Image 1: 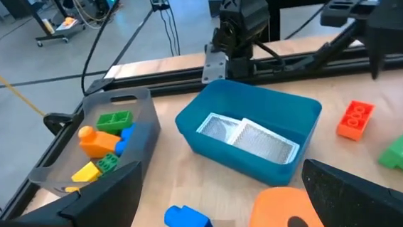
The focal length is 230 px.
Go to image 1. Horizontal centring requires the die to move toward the left.
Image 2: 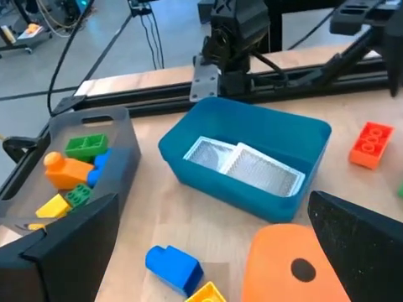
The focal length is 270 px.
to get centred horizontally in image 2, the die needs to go left.
